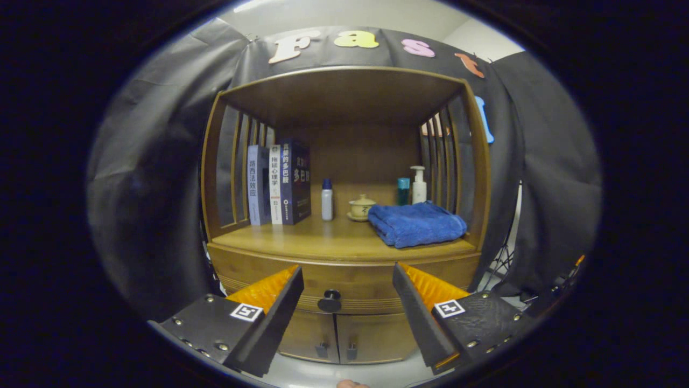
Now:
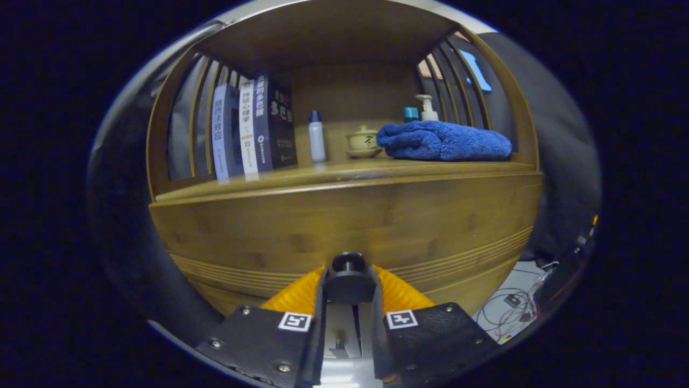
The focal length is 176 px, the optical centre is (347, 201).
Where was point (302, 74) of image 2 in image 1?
[321, 134]
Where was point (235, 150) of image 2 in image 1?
[265, 203]
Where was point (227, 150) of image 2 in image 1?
[260, 204]
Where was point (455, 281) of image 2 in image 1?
[394, 315]
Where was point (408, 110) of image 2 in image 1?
[401, 181]
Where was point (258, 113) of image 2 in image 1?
[284, 180]
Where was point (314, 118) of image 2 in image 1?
[326, 186]
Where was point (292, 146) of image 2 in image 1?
[308, 202]
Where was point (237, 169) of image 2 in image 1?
[266, 219]
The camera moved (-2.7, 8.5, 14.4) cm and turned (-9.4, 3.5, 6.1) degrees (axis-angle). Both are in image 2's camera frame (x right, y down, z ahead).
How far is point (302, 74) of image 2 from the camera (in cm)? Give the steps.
Same point in image 1: (321, 134)
Lens distortion: too large to triangulate
Estimated depth ≈ 37.7 cm
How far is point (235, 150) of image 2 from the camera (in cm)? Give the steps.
Same point in image 1: (265, 203)
Lens distortion: too large to triangulate
Estimated depth ≈ 29.6 cm
